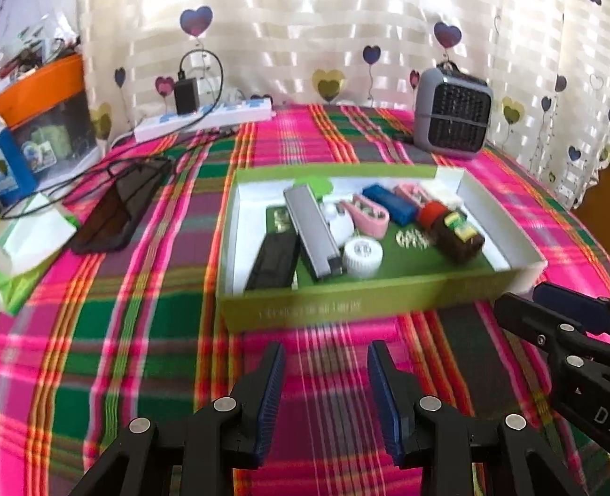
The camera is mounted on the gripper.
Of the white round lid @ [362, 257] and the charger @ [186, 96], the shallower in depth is the white round lid.
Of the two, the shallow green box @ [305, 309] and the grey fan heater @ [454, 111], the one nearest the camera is the shallow green box.
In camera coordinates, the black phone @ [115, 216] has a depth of 253 mm.
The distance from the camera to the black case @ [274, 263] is 180 mm.
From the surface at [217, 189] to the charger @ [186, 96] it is 273 mm.
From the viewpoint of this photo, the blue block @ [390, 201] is 247 mm away.
